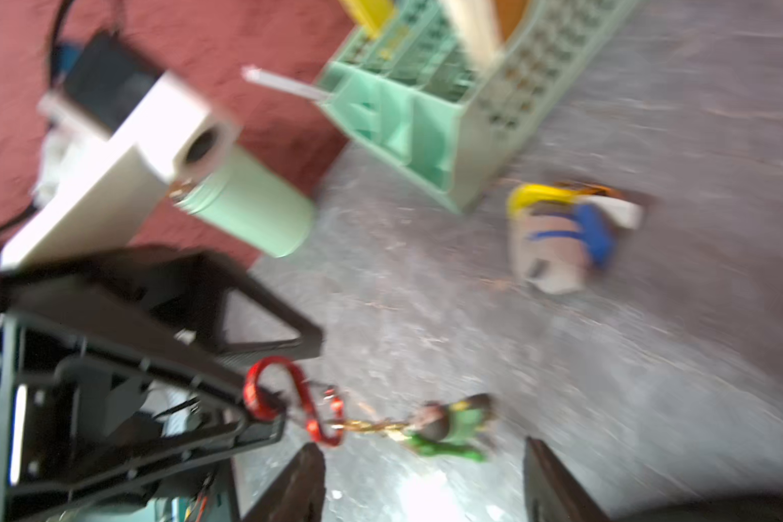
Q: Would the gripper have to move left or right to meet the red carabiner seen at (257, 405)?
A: left
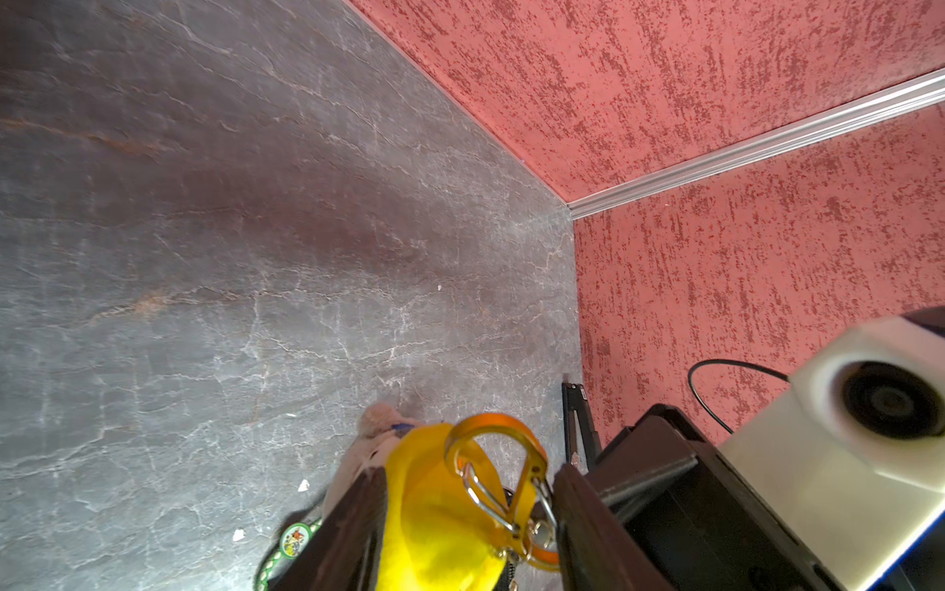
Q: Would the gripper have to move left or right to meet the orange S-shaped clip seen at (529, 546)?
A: right
